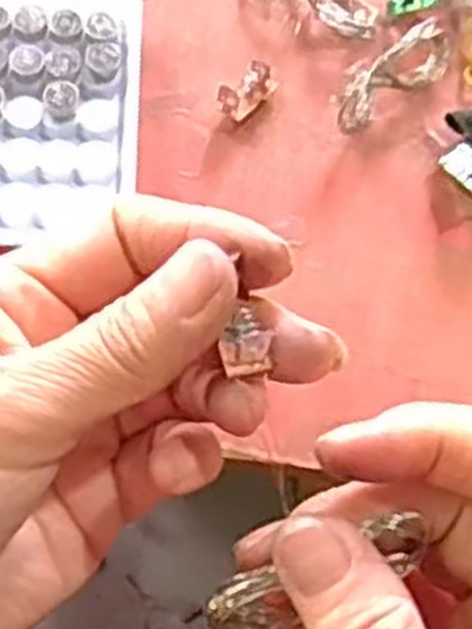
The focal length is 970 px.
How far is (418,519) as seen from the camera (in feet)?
0.65

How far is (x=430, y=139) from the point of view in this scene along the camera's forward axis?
33.3 centimetres

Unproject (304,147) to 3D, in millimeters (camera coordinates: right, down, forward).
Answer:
(22, -55, 329)

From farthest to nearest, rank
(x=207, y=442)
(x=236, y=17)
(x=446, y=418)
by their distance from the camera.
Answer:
(x=236, y=17) > (x=207, y=442) > (x=446, y=418)

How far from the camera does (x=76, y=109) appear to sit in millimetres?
313

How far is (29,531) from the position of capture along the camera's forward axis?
0.22 m

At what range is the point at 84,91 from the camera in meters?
0.32

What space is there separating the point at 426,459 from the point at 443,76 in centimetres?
19.0

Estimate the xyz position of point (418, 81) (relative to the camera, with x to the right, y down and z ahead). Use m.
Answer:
(0.061, -0.077, 0.340)

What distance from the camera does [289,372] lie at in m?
0.20

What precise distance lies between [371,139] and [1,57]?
12.3cm

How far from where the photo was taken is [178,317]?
7.71 inches

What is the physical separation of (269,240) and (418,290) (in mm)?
122

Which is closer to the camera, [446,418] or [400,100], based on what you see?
[446,418]

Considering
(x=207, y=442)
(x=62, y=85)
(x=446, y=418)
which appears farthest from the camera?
(x=62, y=85)

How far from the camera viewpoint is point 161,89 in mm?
331

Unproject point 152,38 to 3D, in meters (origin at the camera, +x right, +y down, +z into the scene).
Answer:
(-0.029, -0.093, 0.339)

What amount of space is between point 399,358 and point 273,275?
4.29 inches

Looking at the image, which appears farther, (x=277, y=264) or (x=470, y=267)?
(x=470, y=267)

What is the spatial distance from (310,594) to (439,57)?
21.5 cm

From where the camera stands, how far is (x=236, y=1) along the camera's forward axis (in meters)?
0.35

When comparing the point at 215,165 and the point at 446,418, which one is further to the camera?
the point at 215,165

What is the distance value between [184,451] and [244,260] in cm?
4.3
